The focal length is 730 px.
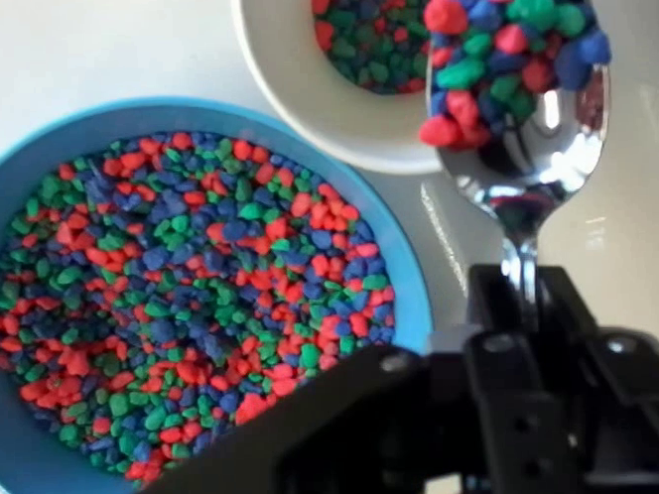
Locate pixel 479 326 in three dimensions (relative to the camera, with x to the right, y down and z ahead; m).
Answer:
(0.030, 0.016, 0.141)

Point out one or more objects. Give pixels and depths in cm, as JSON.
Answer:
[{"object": "metal spoon", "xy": [523, 185], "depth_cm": 16.4}]

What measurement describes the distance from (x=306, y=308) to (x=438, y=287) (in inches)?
2.47

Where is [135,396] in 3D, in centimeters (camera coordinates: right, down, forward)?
(-7.6, 5.9, 29.4)

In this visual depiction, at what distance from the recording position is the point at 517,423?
0.096 m

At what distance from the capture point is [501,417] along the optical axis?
0.319 ft

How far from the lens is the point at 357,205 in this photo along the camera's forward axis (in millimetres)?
253

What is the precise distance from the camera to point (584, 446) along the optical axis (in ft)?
0.409

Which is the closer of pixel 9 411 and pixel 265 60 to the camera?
pixel 265 60

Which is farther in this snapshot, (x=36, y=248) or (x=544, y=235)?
(x=544, y=235)

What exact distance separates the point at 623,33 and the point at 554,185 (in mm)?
153

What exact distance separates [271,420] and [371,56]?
7.72 inches

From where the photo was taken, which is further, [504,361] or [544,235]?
[544,235]

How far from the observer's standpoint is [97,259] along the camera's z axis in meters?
0.276

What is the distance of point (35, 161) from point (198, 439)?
0.401ft

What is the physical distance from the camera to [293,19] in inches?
9.40

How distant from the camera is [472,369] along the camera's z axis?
11.9 centimetres

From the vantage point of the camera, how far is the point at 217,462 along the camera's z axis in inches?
3.83
